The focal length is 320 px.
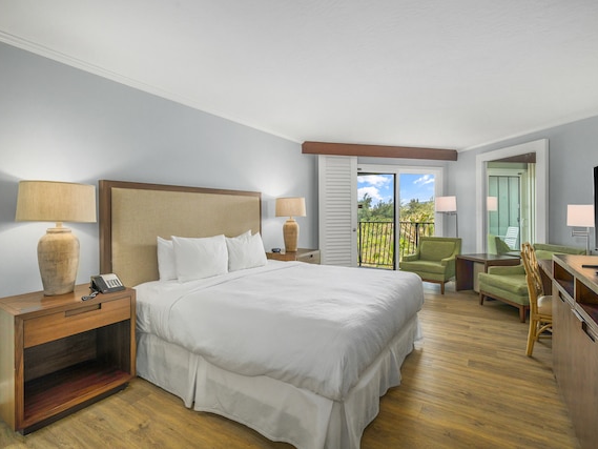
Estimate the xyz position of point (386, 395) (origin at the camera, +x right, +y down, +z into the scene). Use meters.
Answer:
(0.60, 1.18, 2.17)

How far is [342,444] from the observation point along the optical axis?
5.18 feet

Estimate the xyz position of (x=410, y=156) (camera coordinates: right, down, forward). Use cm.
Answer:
(205, -126, 577)

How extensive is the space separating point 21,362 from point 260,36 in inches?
98.8

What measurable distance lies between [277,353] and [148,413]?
106cm

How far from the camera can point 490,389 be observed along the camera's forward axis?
221cm

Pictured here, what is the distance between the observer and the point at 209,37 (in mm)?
2255

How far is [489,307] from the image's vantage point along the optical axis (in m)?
4.14

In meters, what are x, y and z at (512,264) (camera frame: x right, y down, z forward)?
(3.12, 0.58, 4.55)

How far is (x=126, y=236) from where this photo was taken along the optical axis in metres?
2.82

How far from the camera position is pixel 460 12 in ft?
6.30

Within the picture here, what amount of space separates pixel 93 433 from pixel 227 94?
9.84ft

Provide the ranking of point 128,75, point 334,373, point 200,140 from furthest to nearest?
point 200,140 → point 128,75 → point 334,373

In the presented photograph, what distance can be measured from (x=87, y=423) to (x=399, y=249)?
5299 millimetres

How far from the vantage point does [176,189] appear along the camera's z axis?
3277mm

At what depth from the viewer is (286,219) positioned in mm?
5034

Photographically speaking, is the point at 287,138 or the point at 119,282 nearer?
the point at 119,282

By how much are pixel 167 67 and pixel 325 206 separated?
3.29m

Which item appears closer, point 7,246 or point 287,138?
point 7,246

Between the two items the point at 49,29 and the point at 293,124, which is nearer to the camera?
the point at 49,29

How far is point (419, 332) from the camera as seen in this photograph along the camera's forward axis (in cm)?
296

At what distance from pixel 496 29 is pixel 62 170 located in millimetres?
3327

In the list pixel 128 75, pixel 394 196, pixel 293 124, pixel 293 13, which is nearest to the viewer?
pixel 293 13
